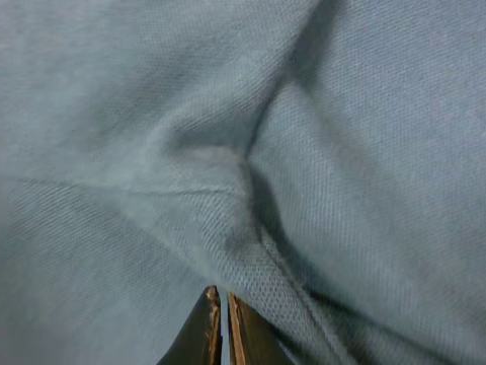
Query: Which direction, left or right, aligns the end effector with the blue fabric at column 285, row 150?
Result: Right.
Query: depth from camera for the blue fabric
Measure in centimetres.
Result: 10.1cm.
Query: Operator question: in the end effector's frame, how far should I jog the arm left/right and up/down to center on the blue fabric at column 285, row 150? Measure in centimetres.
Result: 1.7cm to the right, then 3.8cm up.
